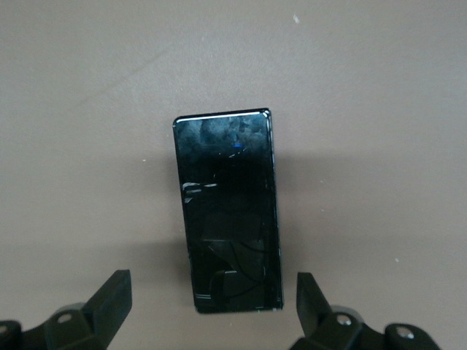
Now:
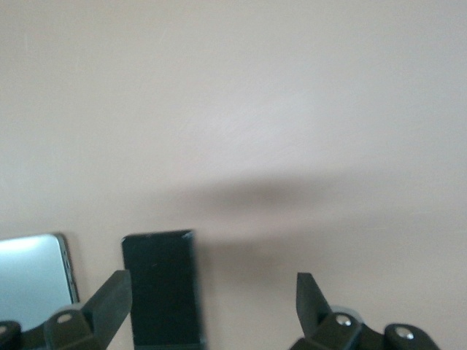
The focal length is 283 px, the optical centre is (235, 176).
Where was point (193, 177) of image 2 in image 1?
out of view
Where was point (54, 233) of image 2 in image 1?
out of view
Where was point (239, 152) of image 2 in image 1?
out of view
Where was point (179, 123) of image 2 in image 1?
out of view
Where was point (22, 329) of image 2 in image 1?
on the gripper
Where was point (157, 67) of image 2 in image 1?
out of view
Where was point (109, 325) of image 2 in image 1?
on the gripper
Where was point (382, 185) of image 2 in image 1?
[150, 108]
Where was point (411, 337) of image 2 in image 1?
on the gripper
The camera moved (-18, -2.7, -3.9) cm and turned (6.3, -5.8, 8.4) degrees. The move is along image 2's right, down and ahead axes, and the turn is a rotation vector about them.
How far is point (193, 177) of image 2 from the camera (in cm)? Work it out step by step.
Same point in image 1: out of view, so can't triangulate
Depth by eye ≈ 27.1 cm
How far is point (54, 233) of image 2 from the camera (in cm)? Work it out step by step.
Same point in image 1: out of view, so can't triangulate
Depth by eye ≈ 28.6 cm
